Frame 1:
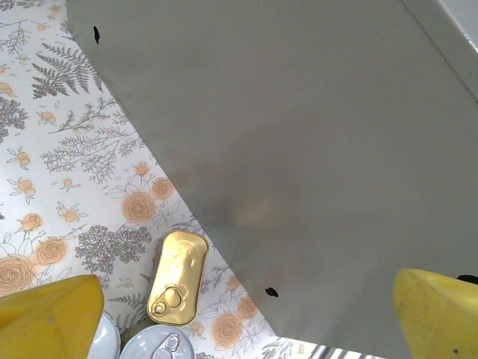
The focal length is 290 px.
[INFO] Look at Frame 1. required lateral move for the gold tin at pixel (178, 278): left
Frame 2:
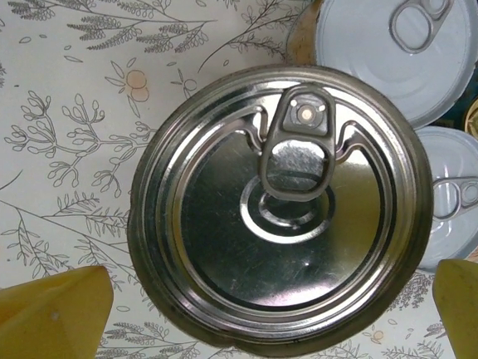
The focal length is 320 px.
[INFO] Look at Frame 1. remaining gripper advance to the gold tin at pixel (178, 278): 0.17 meters
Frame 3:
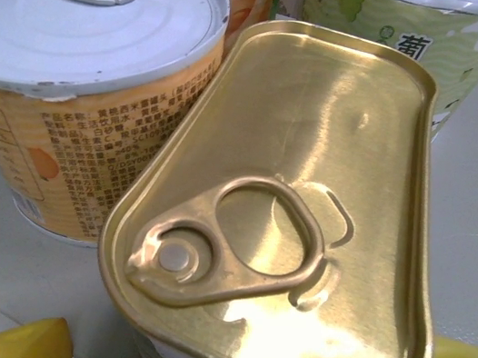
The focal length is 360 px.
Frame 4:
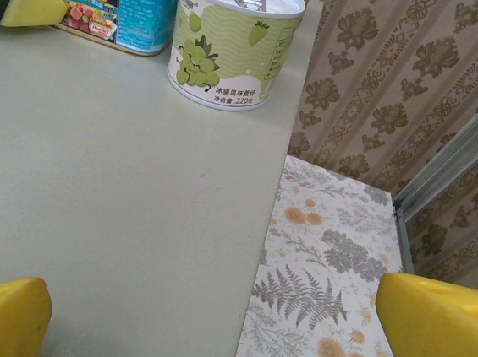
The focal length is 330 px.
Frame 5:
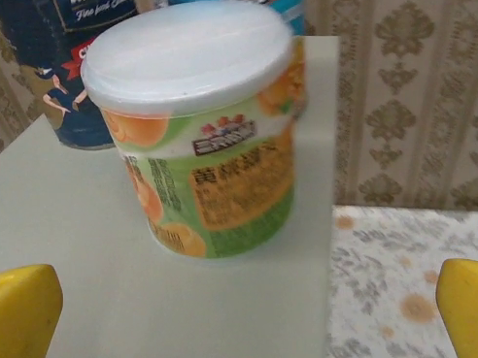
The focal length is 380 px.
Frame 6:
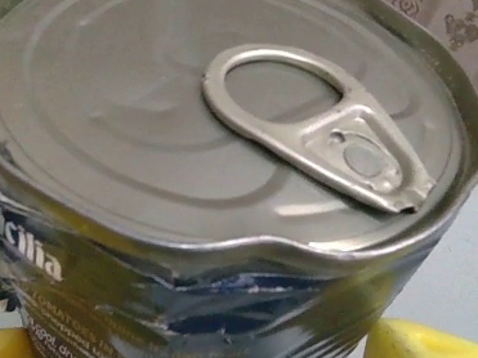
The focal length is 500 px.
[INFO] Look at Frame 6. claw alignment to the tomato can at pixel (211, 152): right: 0.00 meters, up: 0.05 meters
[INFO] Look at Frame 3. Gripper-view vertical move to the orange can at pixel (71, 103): up
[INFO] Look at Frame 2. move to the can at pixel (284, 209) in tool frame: right: 0.00 meters, up: 0.02 meters, forward: 0.01 meters
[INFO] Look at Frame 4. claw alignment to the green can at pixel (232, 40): right: 0.01 meters, up: 0.06 meters
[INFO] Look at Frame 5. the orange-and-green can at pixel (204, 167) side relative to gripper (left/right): left
